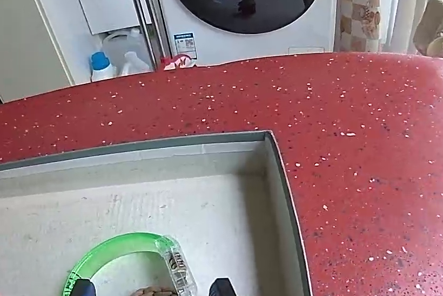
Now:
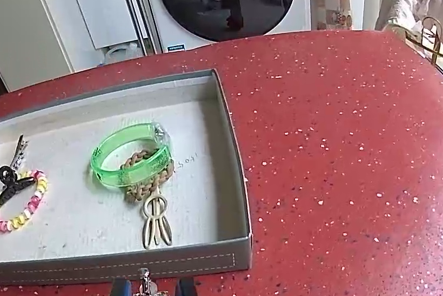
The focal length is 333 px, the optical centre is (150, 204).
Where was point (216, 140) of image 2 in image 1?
[270, 272]
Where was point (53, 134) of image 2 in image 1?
[16, 208]
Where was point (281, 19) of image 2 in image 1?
[304, 11]
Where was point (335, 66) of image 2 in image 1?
[420, 119]
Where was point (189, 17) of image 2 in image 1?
[196, 0]
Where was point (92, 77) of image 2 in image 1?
[76, 101]
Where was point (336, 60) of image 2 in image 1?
[420, 108]
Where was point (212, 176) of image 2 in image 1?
out of view
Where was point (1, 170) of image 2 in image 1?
out of view
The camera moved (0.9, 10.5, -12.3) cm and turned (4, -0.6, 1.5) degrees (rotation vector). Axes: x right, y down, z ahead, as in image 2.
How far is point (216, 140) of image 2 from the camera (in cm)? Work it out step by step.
Same point in image 1: (270, 272)
Lens distortion: too large to triangulate
Estimated depth ≈ 29.3 cm
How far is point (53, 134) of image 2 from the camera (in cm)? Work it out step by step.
Same point in image 1: (16, 208)
Lens distortion: too large to triangulate
Estimated depth ≈ 37.3 cm
